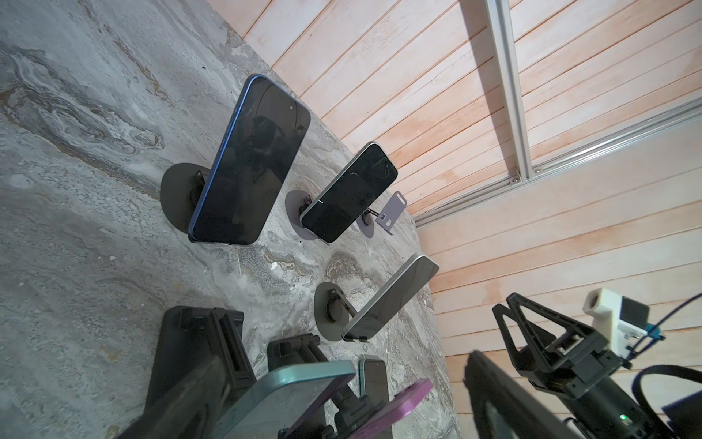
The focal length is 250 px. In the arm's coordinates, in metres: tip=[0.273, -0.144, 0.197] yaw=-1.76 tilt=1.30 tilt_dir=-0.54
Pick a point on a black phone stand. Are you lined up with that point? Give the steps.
Black phone stand: at (212, 342)
Going straight down, the gripper lands at: (281, 374)
Error right in the image ≈ 0.012 m (measured parallel to the ground, though from here the point appears left of the landing spot)
Error up in the image ≈ 0.031 m
Image right, in the arm's axes = (cos(yaw), sin(yaw)) = (cos(-1.76), sin(-1.76)) = (-0.188, -0.982)
Image up, in the arm's axes = (-sin(yaw), cos(yaw)) = (0.982, -0.188)
Move = error right × image right + error up × image up = 0.012 × (-0.188, -0.982) + 0.031 × (0.982, -0.188) = (0.028, -0.018) m
Goal = tip + move = (0.273, -0.144) + (0.028, -0.018) = (0.301, -0.162) m
Distance to move = √(0.028² + (-0.018)²) = 0.033 m
Lined up (within 0.02 m)? 0.033 ≥ 0.02, so no
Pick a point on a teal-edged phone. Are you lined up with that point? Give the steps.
Teal-edged phone: at (289, 387)
Going straight down, the gripper lands at: (281, 374)
Error right in the image ≈ 0.007 m
Error up in the image ≈ -0.005 m
Image right, in the arm's axes = (cos(yaw), sin(yaw)) = (cos(-1.76), sin(-1.76)) = (-0.188, -0.982)
Image up, in the arm's axes = (-sin(yaw), cos(yaw)) = (0.982, -0.188)
Move = error right × image right + error up × image up = 0.007 × (-0.188, -0.982) + (-0.005) × (0.982, -0.188) = (-0.006, -0.006) m
Goal = tip + move = (0.273, -0.144) + (-0.006, -0.006) = (0.267, -0.150) m
Distance to move = √((-0.006)² + (-0.006)²) = 0.008 m
Lined up (within 0.02 m)? 0.008 < 0.02, so yes
